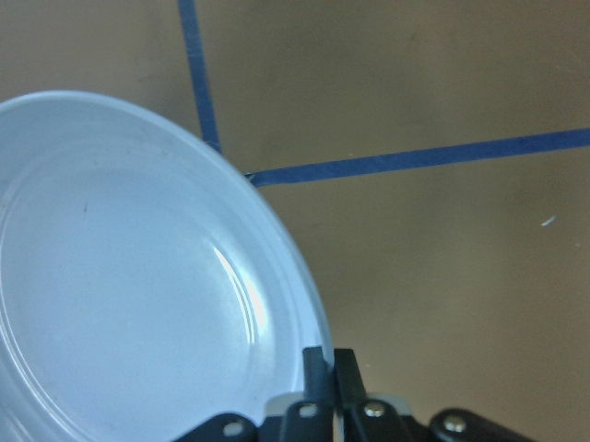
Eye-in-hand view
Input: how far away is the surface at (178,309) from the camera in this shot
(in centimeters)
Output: I'd say 19.1 cm.
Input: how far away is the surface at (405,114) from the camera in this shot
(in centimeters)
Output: I'd say 24.6 cm.
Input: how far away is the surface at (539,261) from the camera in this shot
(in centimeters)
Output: I'd say 25.2 cm.
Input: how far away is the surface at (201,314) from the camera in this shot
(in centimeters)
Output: I'd say 19.0 cm.
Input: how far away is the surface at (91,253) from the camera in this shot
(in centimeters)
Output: I'd say 18.7 cm.
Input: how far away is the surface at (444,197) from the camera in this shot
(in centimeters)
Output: I'd say 25.1 cm.
